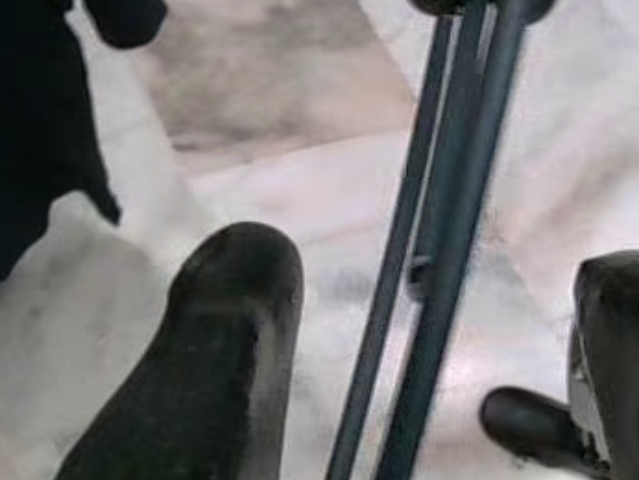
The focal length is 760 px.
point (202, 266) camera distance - 9.0 centimetres
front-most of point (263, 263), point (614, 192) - point (263, 263)
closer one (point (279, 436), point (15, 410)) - point (279, 436)
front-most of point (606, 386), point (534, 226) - point (606, 386)
